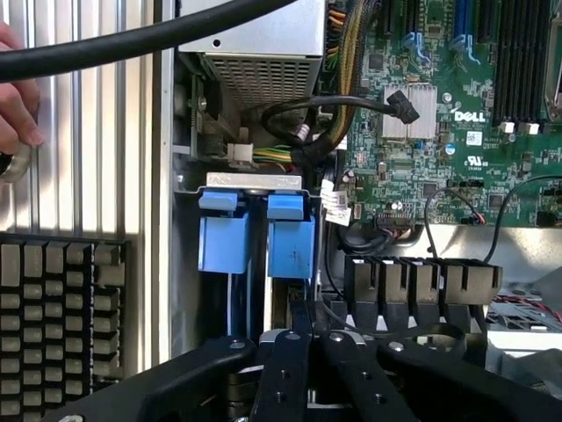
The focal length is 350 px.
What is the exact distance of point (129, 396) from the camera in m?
0.08

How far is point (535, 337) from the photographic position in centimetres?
22.5

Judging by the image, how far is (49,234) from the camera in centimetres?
32.4

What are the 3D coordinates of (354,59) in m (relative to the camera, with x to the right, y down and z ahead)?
(0.045, -0.096, 0.212)

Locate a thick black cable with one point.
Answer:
[133, 40]

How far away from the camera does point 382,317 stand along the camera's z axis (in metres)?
0.23

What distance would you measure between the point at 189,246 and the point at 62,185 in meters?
0.21

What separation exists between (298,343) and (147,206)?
0.25 m

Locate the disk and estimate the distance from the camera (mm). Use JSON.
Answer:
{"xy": [290, 247], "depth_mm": 163}

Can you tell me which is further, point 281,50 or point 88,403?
point 281,50

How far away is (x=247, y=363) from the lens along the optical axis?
0.10 meters

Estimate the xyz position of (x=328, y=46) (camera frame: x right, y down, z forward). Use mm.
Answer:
(37, -129, 264)

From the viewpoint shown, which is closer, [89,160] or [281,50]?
[281,50]

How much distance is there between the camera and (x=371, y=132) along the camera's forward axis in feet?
0.97

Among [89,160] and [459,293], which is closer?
[459,293]

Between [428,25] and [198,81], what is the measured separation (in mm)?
222

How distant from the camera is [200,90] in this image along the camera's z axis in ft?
0.58

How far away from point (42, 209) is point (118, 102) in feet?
0.41

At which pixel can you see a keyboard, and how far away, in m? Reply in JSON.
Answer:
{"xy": [61, 308], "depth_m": 0.292}

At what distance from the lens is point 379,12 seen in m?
0.28
